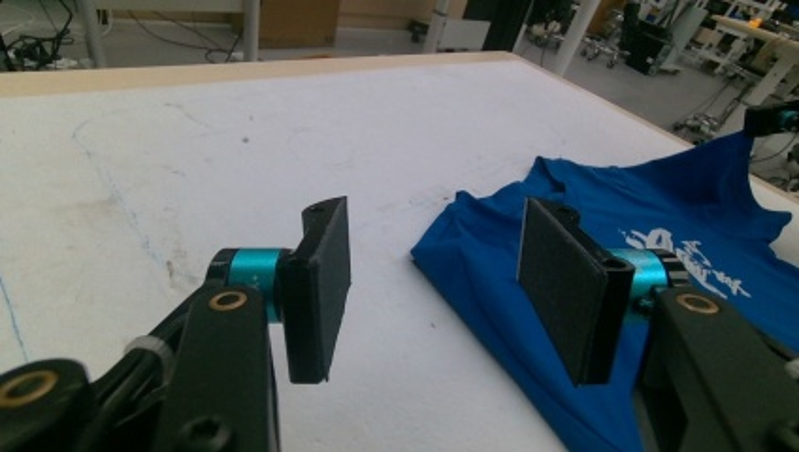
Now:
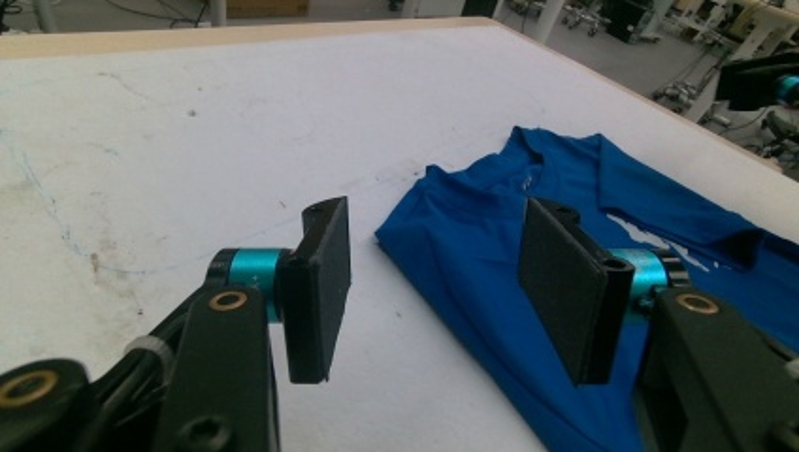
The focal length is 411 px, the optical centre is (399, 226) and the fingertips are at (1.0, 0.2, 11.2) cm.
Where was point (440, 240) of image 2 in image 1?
[471, 259]
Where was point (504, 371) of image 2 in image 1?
[528, 378]
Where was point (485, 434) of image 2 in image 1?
[512, 434]
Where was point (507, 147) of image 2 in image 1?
[531, 176]
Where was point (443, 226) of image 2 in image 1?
[473, 247]
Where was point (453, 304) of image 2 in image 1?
[482, 316]
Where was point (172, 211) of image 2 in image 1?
[232, 226]
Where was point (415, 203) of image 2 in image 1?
[446, 225]
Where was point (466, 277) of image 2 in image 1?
[495, 293]
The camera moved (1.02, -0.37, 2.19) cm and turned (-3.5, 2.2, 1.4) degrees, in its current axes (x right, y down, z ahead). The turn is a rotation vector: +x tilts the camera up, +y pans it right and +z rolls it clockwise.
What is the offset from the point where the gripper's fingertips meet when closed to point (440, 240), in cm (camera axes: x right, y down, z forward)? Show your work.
Same point in image 1: (471, 259)
Lens distortion: small
Corrected for the turn = (471, 259) rotated by (3.5, -2.2, -1.4) degrees = (455, 232)
Disparity in x = 455 − 440 = 15 px
Pixels from centre = 455 − 399 = 56 px
Depth = (focal length × move right − pixels from centre × move ahead) / disparity = (411 × 1.02 − 56 × 2.19) / 15 = (419.22 − 122.64) / 15 = 296.58 / 15 = 19.8 cm
Right of the camera = (x − centre x) × depth / focal length = (440 − 399) × 19.8 / 411 = 2.0 cm
Down from the camera = (y − centre y) × depth / focal length = (240 − 226) × 19.8 / 411 = 0.7 cm
From the fingertips = (right, down, depth) − fingertips = (2.0, 0.7, 19.8) − (1.0, 0.2, 11.2) = (1.0, 0.5, 8.6) cm
Between the fingers? no
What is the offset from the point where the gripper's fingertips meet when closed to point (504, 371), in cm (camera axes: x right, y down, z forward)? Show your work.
Same point in image 1: (528, 378)
Lens distortion: small
Corrected for the turn = (528, 378) rotated by (3.5, -2.2, -1.4) degrees = (512, 346)
Disparity in y = 346 − 371 = -25 px
Pixels from centre = 346 − 226 = 120 px
Depth = (focal length × move down − pixels from centre × move ahead) / disparity = (411 × (-0.37) − 120 × 2.19) / (-25) = (-152.07 − 262.8) / (-25) = -414.87 / (-25) = 16.6 cm
Right of the camera = (x − centre x) × depth / focal length = (504 − 399) × 16.6 / 411 = 4.2 cm
Down from the camera = (y − centre y) × depth / focal length = (371 − 226) × 16.6 / 411 = 5.9 cm
From the fingertips = (right, down, depth) − fingertips = (4.2, 5.9, 16.6) − (1.0, 0.2, 11.2) = (3.2, 5.7, 5.4) cm
Between the fingers? no
